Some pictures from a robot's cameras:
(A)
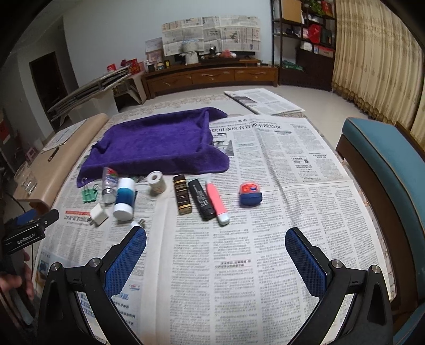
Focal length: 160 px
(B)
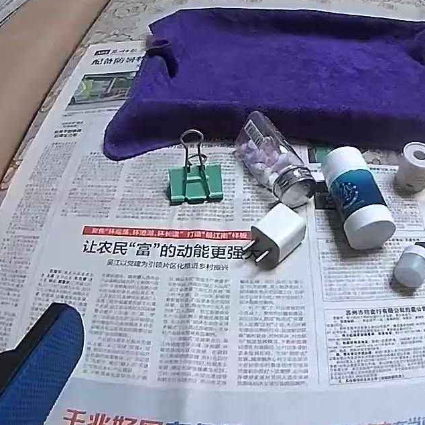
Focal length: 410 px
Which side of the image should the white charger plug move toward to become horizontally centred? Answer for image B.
left
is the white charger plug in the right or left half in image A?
left
